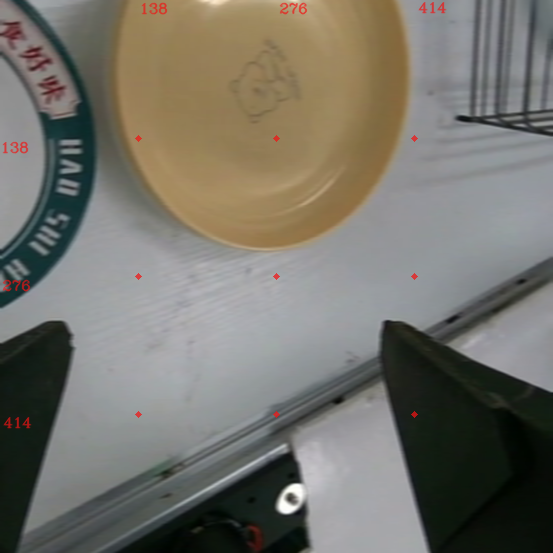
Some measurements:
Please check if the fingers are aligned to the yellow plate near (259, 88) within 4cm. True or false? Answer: false
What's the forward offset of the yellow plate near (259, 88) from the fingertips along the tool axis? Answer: approximately 21.7cm
